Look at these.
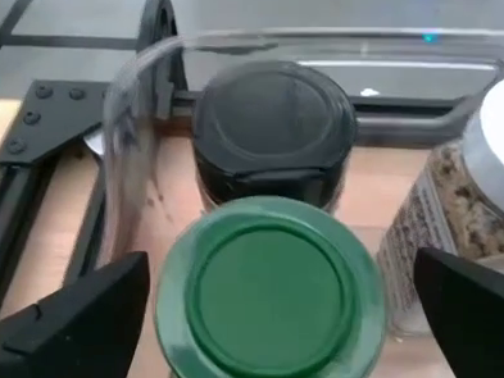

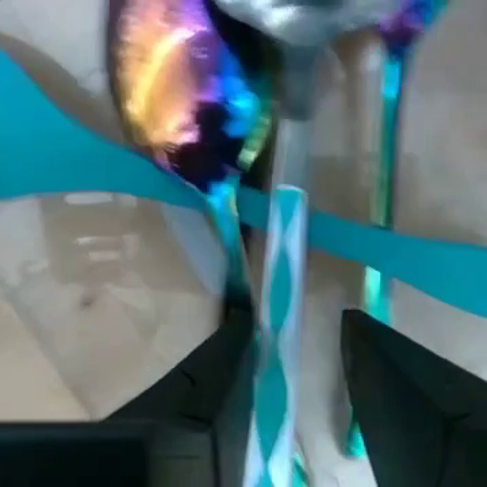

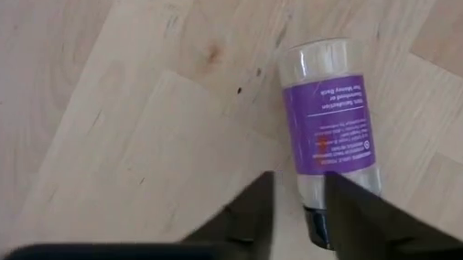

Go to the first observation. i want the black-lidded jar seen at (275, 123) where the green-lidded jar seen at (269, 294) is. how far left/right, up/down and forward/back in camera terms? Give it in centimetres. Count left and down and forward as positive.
[0.3, 3.7, -2.5]

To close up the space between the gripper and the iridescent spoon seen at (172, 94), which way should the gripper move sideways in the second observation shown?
left

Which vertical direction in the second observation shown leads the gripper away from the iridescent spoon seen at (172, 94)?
down

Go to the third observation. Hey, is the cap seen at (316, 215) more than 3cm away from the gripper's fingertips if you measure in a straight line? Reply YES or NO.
YES

